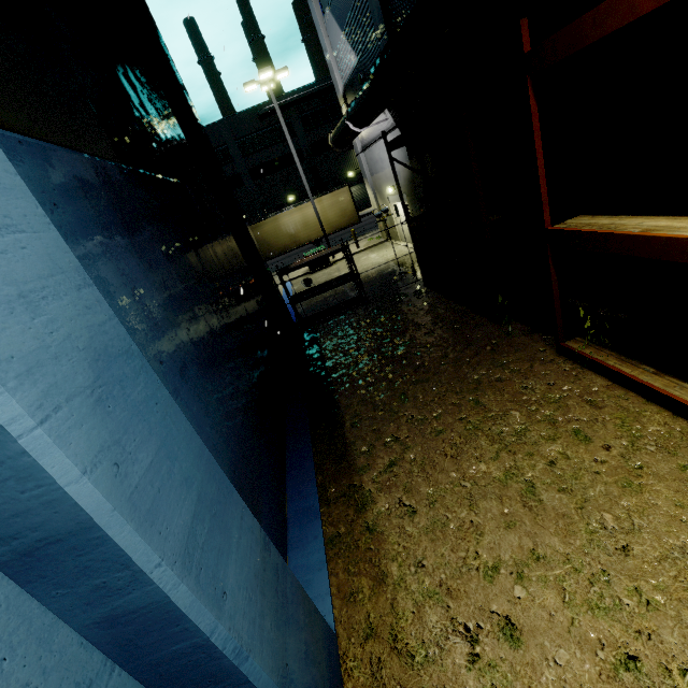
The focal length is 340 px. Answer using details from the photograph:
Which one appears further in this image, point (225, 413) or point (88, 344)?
point (225, 413)

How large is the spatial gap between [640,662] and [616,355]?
12.9ft

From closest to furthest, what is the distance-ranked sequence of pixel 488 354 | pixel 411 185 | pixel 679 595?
pixel 679 595
pixel 488 354
pixel 411 185

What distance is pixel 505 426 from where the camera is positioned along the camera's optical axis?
5070 mm

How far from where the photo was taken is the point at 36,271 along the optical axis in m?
1.58

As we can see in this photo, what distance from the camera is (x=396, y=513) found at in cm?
446

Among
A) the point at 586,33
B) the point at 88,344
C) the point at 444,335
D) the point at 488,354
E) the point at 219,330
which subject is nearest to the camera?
the point at 88,344

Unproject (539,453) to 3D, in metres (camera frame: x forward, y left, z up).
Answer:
(4.48, -2.54, -1.42)

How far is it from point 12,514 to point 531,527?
429 cm

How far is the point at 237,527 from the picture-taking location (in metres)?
2.41

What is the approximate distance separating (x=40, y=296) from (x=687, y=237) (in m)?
5.11

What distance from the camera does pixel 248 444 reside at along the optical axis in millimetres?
4703

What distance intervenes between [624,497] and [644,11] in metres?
4.55

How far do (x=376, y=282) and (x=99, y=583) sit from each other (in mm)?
13317

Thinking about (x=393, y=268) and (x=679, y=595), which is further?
(x=393, y=268)

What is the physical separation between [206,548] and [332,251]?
10.2m

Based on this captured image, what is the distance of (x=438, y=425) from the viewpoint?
5598 mm

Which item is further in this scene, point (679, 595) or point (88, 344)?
point (679, 595)

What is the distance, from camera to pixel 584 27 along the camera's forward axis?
3.47 meters

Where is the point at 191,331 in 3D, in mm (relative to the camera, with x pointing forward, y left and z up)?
(4375, 1935, 157)

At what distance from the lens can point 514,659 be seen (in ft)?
9.39

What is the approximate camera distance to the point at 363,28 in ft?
42.1

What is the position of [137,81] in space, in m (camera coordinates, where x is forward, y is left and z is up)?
(6.80, 4.09, 5.20)
